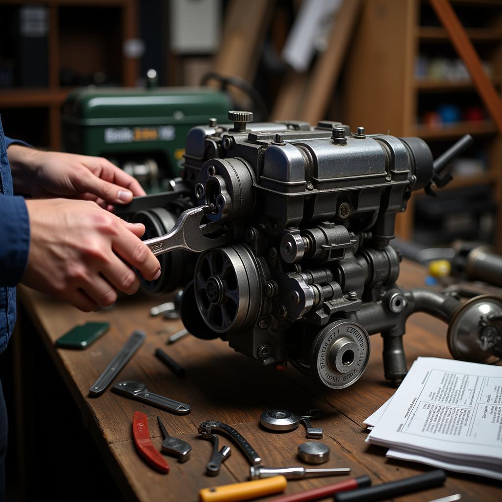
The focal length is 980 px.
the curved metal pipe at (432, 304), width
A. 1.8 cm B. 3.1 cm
B.
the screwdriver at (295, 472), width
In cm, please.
1.2 cm
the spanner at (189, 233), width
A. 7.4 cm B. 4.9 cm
B.
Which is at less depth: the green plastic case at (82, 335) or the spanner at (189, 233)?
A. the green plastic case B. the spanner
B.
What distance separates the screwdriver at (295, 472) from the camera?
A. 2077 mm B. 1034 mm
B.
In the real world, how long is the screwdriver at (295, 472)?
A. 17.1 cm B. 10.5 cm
B.
